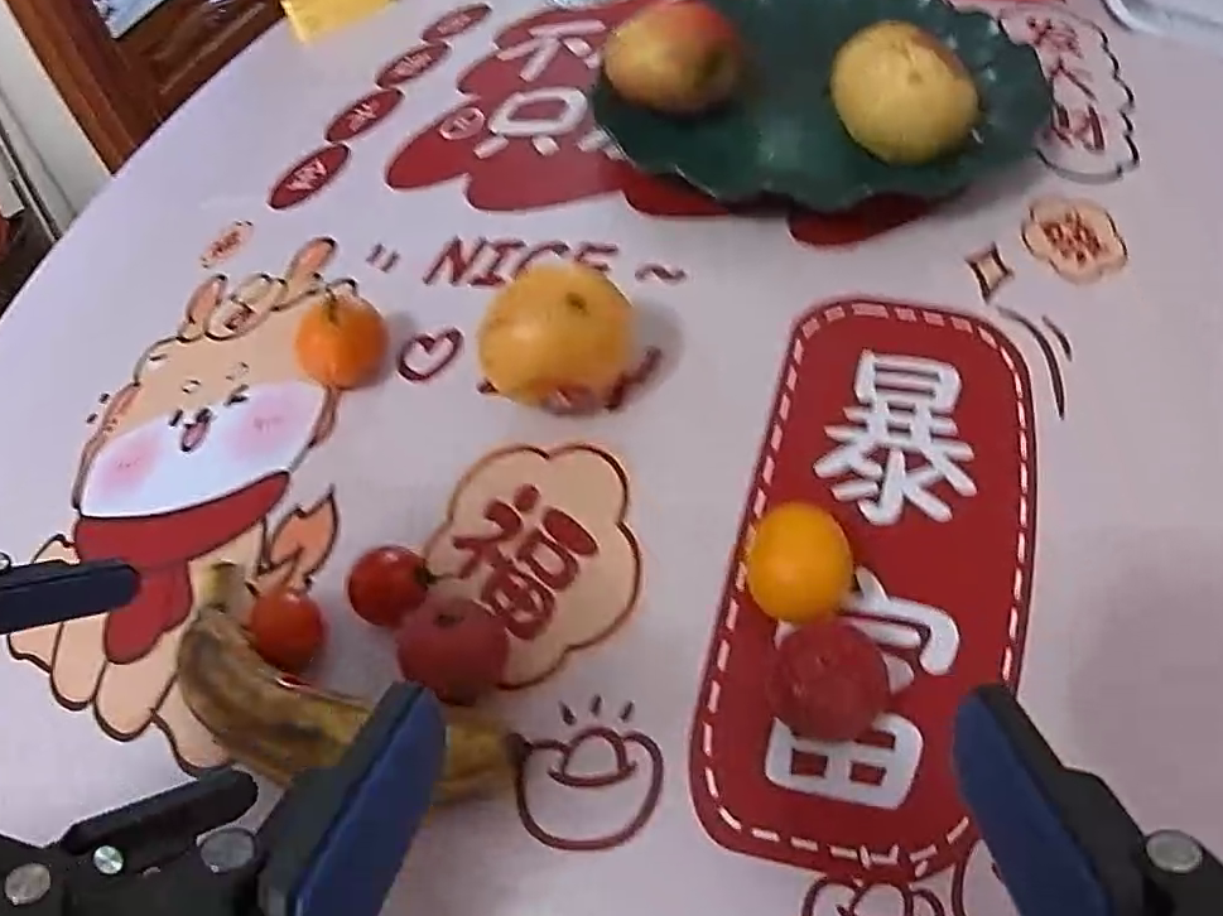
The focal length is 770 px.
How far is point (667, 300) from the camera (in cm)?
30.9
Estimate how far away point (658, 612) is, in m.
0.24
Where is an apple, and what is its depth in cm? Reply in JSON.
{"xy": [674, 53], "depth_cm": 32.5}
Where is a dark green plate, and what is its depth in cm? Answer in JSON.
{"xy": [795, 172], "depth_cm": 33.3}
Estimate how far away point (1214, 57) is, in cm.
38.6
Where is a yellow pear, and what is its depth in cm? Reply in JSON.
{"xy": [901, 88], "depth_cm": 29.1}
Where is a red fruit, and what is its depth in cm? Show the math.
Pixel: (828, 676)
Endpoints: (822, 621), (840, 742)
Size in the image = sqrt((840 - 822)^2 + (742 - 621)^2) = 122 px
Real size ≈ 3.4 cm
Depth = focal length * real size / size in the image = 770 * 3.4 / 122 = 21.5 cm
